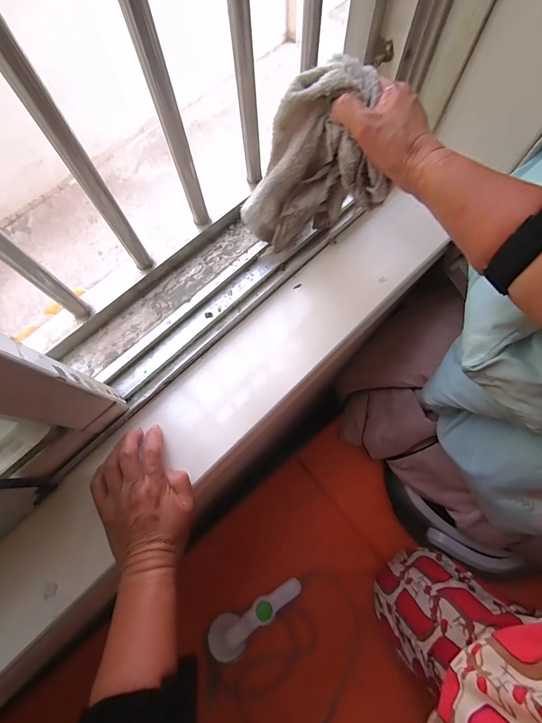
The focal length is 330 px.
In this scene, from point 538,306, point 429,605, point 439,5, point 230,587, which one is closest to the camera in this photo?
point 538,306

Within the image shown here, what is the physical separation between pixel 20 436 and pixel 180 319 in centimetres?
21.5

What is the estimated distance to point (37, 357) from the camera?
0.865 ft

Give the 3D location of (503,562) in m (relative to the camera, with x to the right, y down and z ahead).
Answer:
(0.486, 0.421, 0.698)

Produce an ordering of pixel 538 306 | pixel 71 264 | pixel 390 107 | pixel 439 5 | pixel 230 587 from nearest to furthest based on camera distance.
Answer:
pixel 538 306 → pixel 390 107 → pixel 439 5 → pixel 230 587 → pixel 71 264

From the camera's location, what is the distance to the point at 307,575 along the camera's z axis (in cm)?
69.3

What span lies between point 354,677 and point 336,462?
1.294ft

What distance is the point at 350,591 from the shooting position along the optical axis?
0.668 meters

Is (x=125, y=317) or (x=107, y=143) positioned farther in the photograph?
(x=107, y=143)

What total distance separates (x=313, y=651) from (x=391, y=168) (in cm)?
82.6

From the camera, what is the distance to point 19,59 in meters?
0.227

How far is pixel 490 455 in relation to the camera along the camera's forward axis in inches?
19.55

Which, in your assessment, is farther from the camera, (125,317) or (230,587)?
(230,587)

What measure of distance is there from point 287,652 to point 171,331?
0.667 m

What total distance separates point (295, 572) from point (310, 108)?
0.787 m

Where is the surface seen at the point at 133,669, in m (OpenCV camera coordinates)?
(-0.109, 0.243, 0.263)

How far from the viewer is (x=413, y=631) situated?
0.533 meters

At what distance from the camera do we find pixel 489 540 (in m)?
0.623

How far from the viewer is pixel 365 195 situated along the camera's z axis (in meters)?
0.370

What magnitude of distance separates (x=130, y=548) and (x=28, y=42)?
2.117 meters

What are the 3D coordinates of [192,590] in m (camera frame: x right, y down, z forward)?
(-0.157, 0.456, 0.663)

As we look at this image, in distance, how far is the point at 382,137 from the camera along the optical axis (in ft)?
0.973

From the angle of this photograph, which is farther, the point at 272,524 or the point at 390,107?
the point at 272,524
